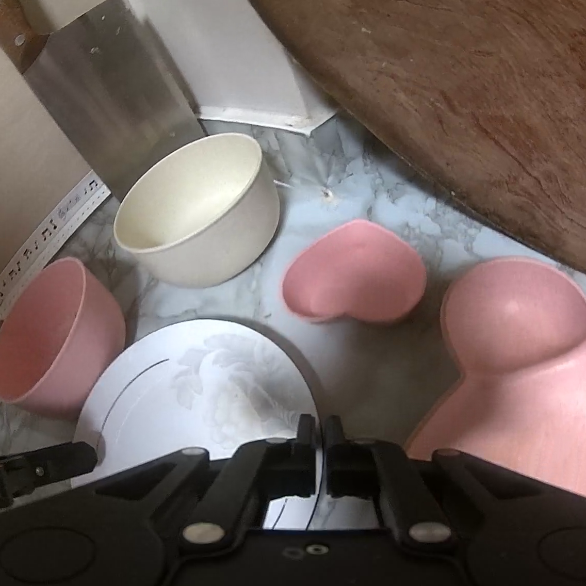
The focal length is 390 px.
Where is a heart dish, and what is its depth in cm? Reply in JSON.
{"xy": [358, 281], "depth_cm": 20.6}
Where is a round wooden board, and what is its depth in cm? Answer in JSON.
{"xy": [534, 111], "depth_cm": 12.0}
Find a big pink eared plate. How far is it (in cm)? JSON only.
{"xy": [585, 395], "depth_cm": 13.9}
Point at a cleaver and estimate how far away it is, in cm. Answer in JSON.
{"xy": [111, 85], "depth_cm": 21.1}
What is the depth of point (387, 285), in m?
0.197
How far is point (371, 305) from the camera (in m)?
0.197
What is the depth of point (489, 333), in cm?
16.0
